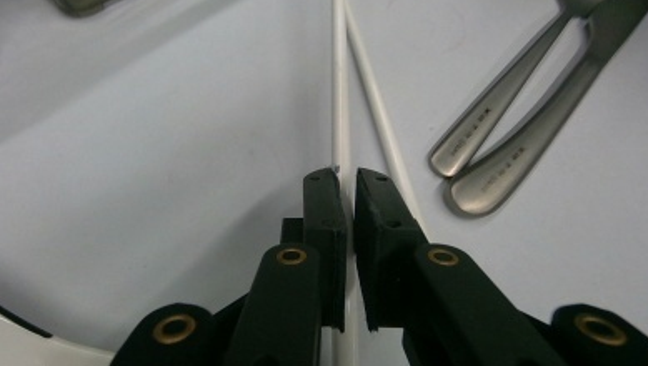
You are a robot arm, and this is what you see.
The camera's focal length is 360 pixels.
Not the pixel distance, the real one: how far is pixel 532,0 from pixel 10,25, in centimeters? Straight line: 24.1 cm.
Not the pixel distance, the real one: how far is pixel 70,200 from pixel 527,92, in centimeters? Straight line: 18.7 cm.
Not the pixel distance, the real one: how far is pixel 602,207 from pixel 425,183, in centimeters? Straight line: 7.2 cm.
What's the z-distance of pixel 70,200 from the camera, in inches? Estimated at 4.6 in.
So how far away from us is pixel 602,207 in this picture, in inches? I'd estimate 5.7 in.
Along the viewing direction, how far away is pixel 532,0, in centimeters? About 18.9 cm.
